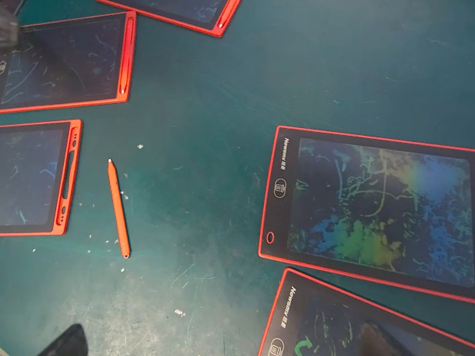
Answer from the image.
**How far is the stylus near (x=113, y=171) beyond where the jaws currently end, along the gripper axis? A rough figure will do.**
Roughly 0.25m.

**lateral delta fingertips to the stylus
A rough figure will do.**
0.13m left.

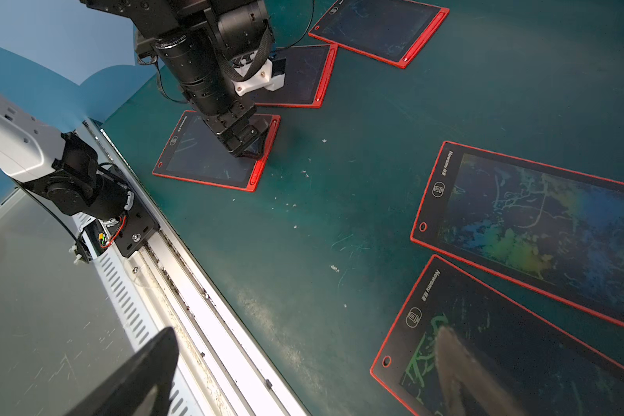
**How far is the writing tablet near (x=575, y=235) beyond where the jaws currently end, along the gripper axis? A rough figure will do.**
Roughly 0.18m.

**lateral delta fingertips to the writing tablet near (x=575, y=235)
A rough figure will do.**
0.30m right.

